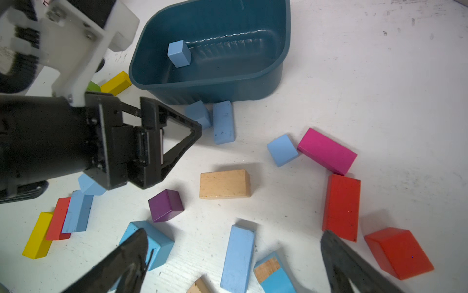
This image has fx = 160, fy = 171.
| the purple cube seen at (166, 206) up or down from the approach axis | Down. |
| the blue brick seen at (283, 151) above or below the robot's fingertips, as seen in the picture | Above. |
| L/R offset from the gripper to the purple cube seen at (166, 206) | 3.5 inches left. |
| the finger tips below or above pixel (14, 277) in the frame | Above. |
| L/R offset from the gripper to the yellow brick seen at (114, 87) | 9.8 inches left. |
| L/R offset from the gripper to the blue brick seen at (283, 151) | 2.4 inches right. |
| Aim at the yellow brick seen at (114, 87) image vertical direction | Up. |
